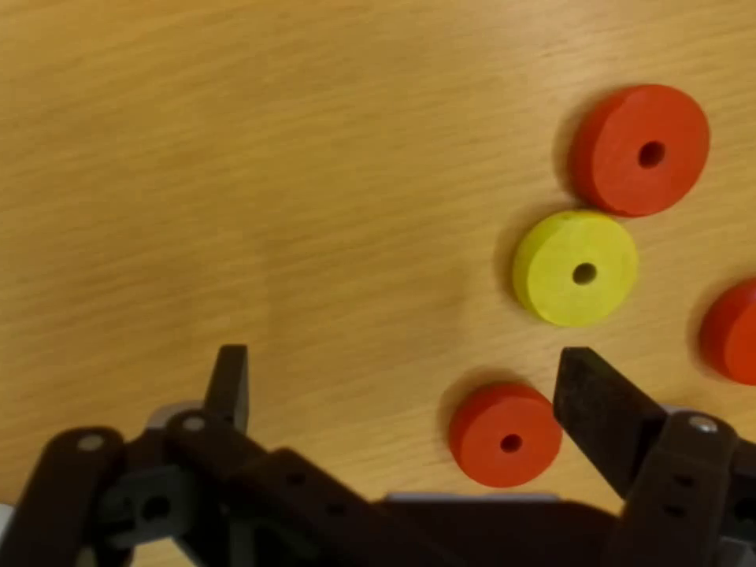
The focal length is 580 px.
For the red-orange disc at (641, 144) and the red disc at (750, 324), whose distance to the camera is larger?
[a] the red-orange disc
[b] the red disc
b
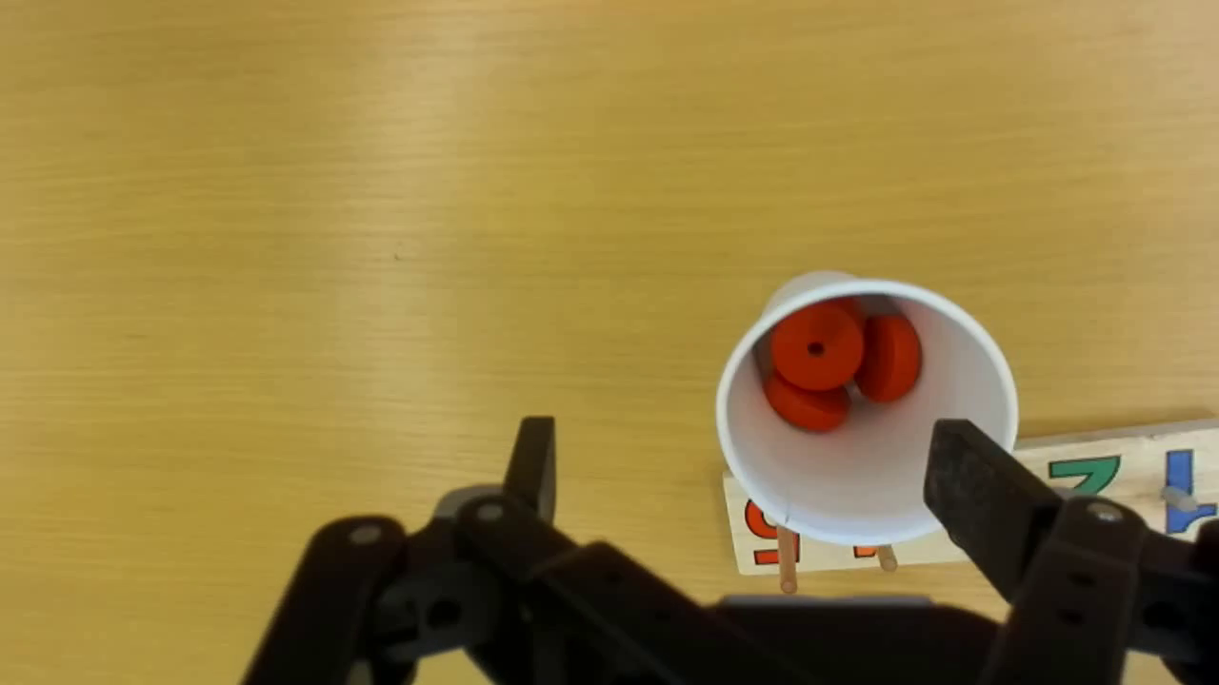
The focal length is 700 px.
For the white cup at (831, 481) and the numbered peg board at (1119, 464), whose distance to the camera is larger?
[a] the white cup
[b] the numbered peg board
b
